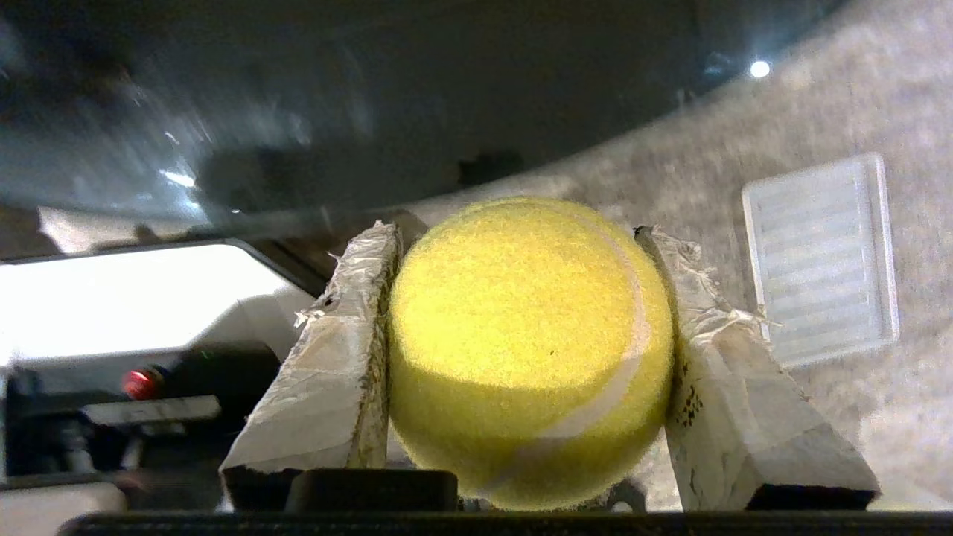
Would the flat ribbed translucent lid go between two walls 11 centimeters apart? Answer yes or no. no
